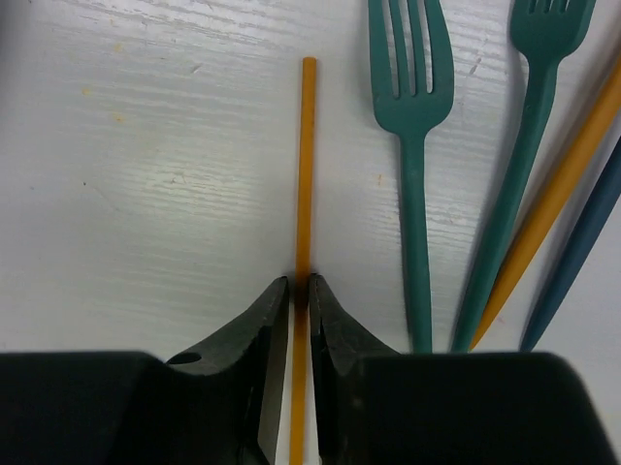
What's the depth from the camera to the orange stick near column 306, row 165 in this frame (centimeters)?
roughly 13.0 cm
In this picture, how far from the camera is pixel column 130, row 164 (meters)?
roughly 0.131 m
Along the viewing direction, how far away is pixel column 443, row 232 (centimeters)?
roughly 13.9 cm
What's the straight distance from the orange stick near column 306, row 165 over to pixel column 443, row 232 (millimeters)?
roughly 55 mm
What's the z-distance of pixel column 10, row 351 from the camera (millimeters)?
roughly 166 mm
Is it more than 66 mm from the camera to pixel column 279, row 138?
yes
